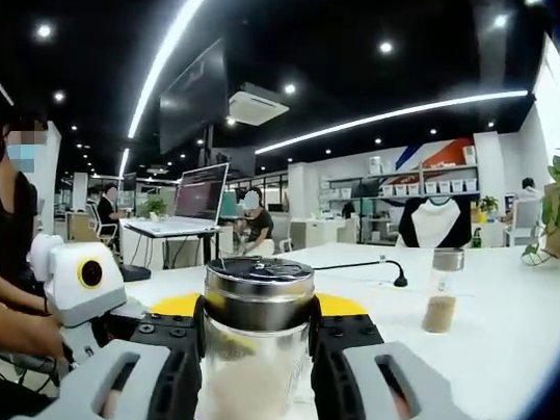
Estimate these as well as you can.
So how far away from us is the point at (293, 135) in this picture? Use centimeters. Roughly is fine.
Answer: ~483 centimeters.
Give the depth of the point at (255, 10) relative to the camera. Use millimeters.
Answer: ~1565 millimeters.
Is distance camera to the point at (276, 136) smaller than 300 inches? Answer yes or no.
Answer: Yes.
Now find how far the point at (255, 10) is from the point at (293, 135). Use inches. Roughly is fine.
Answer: ~131 inches.
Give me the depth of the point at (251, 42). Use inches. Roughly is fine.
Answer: ~82 inches.
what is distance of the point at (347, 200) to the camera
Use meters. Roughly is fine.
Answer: ~5.19 meters.
